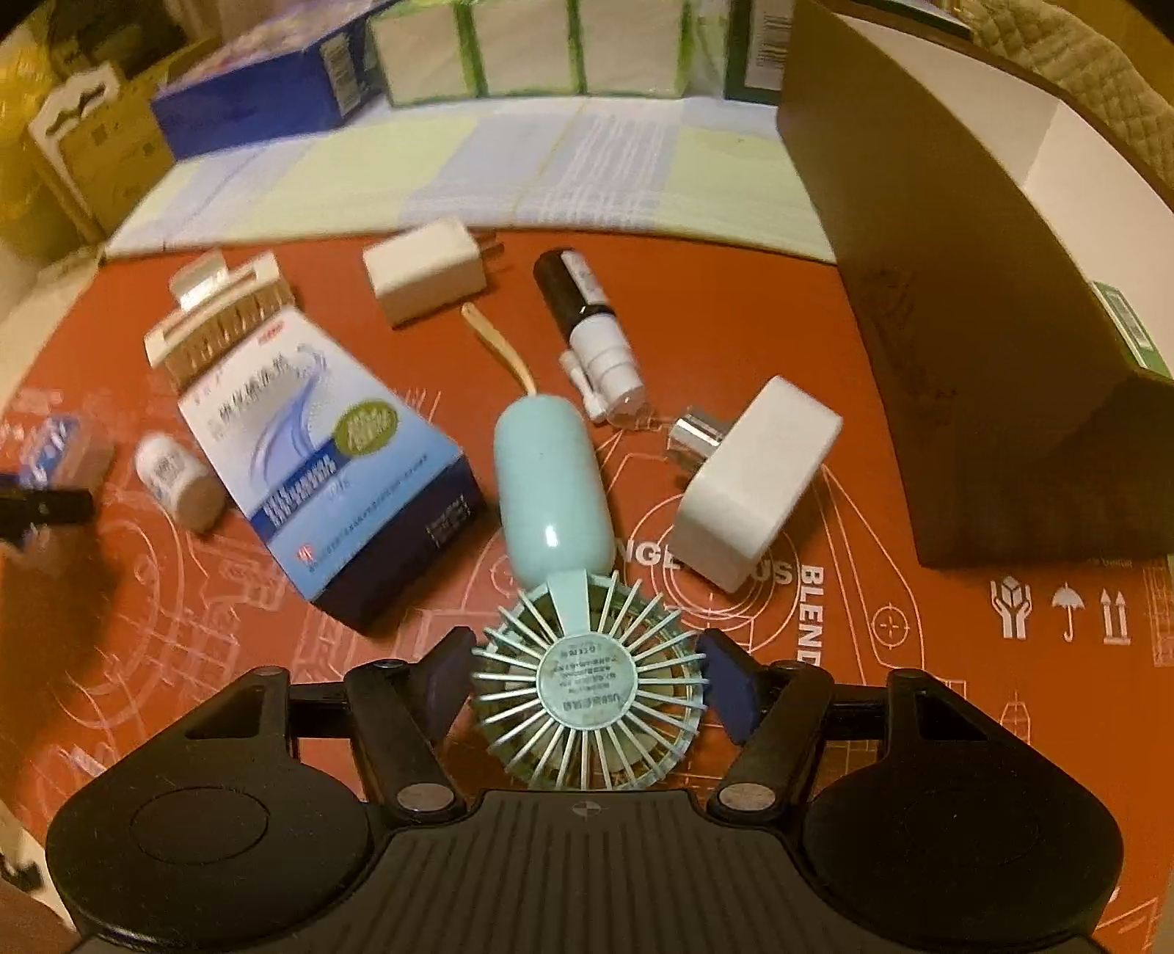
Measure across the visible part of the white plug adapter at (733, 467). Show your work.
Physical span: about 6.4 cm
Endpoints: (674, 558), (789, 383)
Span in the image = sqrt((789 - 674)^2 + (558 - 383)^2) = 209 px
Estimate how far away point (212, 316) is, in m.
0.221
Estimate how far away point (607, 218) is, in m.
0.261
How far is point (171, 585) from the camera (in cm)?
18.1
